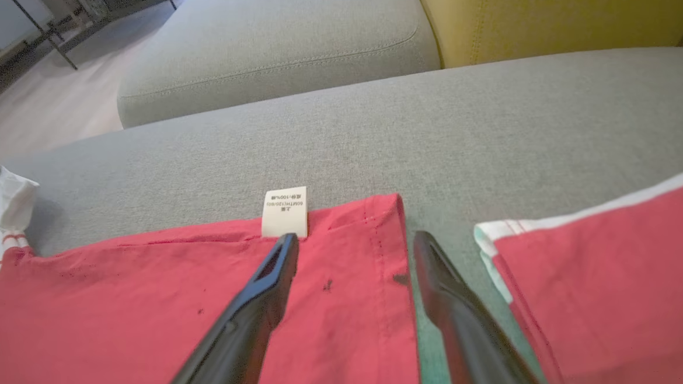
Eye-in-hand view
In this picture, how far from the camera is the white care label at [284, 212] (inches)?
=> About 6.7 inches.
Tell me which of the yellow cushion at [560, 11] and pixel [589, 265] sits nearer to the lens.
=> Pixel [589, 265].
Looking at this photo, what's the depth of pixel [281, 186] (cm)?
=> About 20.6 centimeters.
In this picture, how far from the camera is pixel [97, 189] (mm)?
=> About 255 millimeters.
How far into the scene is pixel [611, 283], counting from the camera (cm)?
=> About 10.1 centimeters.
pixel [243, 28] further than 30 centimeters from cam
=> Yep.
